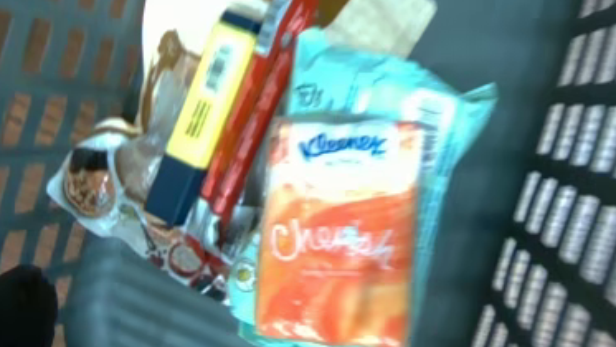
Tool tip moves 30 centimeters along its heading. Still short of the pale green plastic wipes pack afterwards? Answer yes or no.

No

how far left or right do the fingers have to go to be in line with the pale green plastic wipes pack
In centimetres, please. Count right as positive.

0.7

